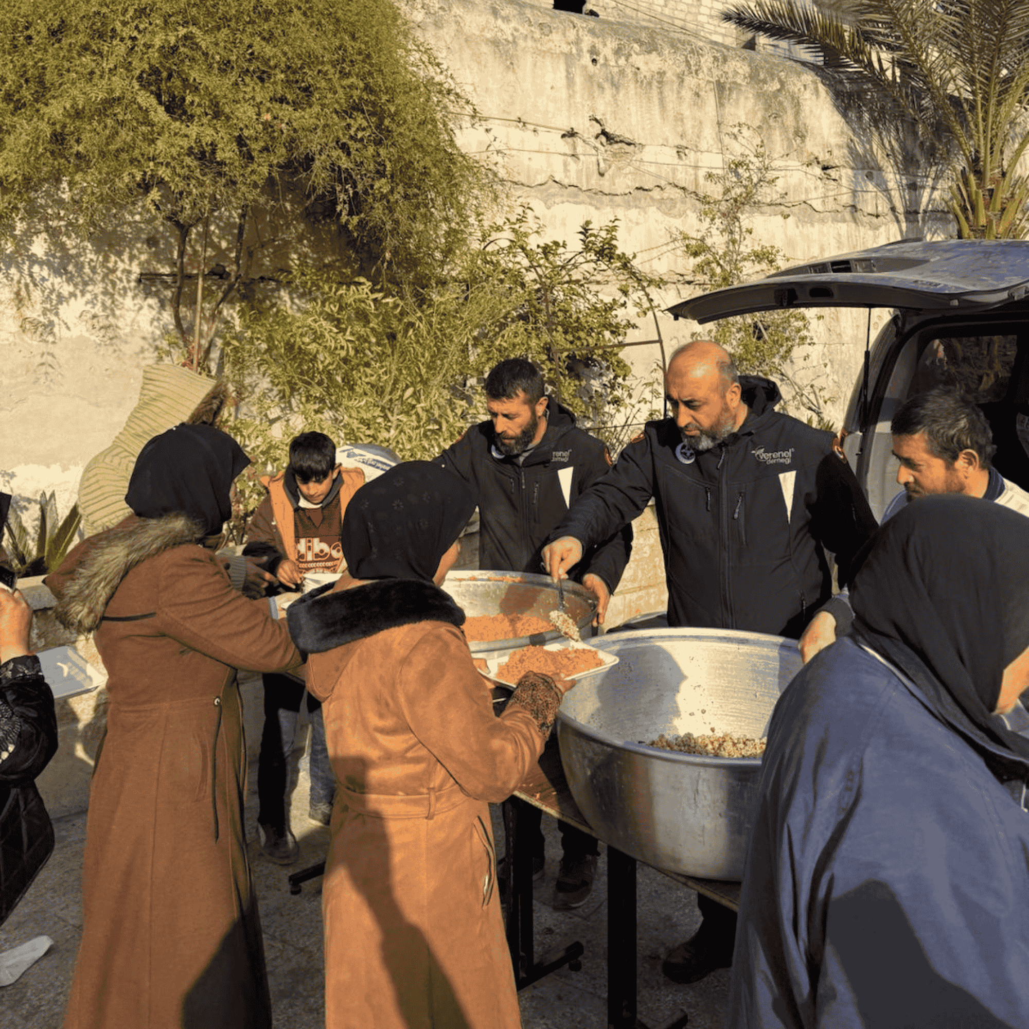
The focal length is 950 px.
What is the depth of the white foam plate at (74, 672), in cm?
292.4
